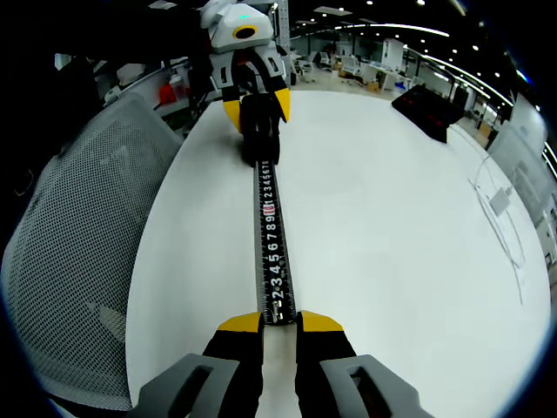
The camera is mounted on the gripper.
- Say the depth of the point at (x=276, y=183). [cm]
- Maybe 19.9 cm.
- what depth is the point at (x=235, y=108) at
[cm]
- Its depth is about 22.4 cm.
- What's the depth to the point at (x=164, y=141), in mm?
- I'd estimate 275 mm.
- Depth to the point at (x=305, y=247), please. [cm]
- The point at (x=305, y=247) sits about 16.0 cm away.
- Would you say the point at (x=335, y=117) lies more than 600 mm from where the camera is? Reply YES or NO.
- NO
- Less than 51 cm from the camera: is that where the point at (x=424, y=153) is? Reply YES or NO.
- YES
